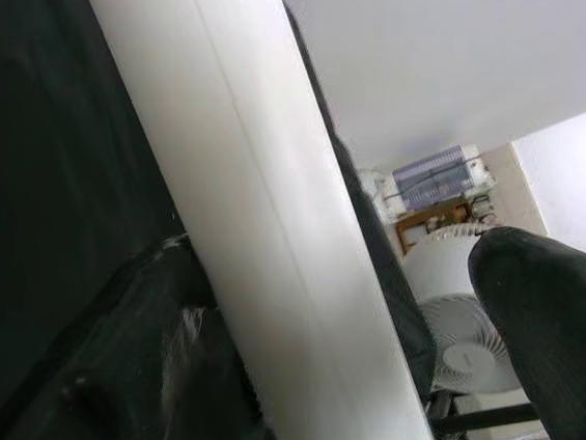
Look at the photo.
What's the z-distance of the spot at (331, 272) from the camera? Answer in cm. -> 7.4 centimeters.
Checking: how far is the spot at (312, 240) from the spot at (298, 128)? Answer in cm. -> 2.0 centimeters.
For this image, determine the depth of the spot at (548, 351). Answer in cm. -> 6.8 centimeters.
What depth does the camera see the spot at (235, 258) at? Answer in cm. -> 7.5 centimeters.
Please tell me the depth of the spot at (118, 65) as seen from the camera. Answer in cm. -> 8.0 centimeters.
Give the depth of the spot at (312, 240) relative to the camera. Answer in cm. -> 7.3 centimeters.
